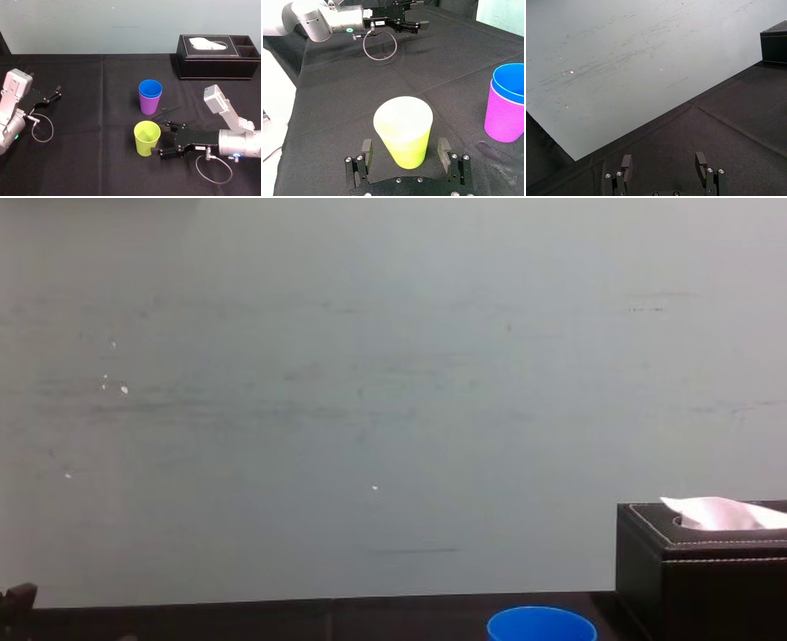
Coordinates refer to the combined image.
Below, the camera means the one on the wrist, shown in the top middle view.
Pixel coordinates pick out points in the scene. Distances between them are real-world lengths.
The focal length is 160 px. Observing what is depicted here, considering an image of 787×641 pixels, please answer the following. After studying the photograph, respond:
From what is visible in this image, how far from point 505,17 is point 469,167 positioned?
864mm

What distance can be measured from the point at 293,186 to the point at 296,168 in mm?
26

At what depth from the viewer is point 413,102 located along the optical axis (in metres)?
0.19

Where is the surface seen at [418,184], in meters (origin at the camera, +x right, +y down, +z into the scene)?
(0.017, 0.062, 0.118)

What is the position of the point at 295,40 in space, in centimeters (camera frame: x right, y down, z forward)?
(-48.9, -29.3, 77.8)

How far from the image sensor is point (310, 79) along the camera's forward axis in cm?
42.0

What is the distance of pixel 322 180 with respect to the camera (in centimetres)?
21.9

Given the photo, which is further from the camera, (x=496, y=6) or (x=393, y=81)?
(x=496, y=6)

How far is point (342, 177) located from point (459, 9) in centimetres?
89.1

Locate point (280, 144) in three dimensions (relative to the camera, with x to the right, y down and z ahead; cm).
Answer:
(-85.1, 32.0, 117.6)

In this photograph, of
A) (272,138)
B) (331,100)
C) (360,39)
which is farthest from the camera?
(272,138)

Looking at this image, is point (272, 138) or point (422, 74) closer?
point (422, 74)

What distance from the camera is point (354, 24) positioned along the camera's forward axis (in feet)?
1.20

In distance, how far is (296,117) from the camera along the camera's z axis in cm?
32.2

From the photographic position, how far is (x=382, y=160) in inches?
8.99

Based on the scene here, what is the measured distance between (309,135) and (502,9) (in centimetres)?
93.3

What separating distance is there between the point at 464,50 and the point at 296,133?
1.404 feet

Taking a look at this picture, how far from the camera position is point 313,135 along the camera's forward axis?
280 mm

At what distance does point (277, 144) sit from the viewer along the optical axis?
1184 mm

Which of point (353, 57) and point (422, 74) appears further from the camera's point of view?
point (353, 57)

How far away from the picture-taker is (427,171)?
0.21 metres

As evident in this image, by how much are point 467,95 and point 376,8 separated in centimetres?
28.9

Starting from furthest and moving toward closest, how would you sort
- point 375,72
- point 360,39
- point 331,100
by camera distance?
point 360,39 > point 375,72 > point 331,100
